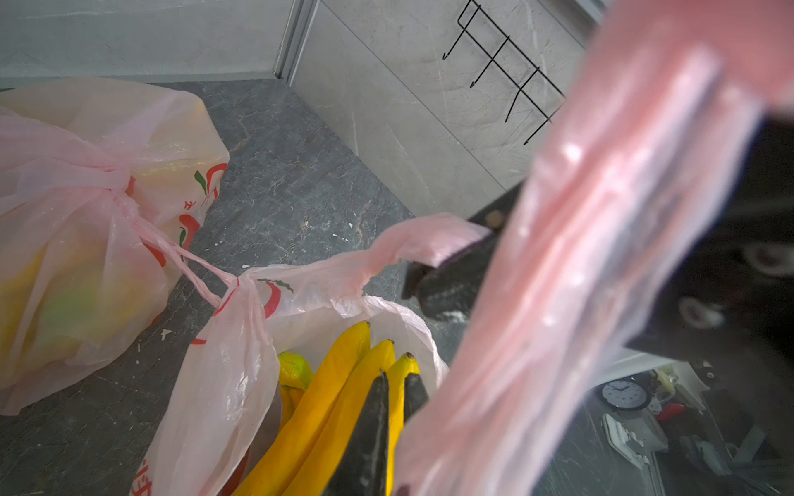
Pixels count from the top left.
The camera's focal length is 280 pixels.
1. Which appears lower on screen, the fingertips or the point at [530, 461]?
The point at [530, 461] is lower in the image.
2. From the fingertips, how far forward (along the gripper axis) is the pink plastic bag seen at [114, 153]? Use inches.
6.5 in ahead.
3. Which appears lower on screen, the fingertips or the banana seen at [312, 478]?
In the image, the banana seen at [312, 478] appears lower than the fingertips.
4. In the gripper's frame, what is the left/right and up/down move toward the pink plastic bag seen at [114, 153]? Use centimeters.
It's 22.9 cm left and 4.3 cm up.
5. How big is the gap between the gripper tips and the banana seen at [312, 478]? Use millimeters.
approx 54 mm
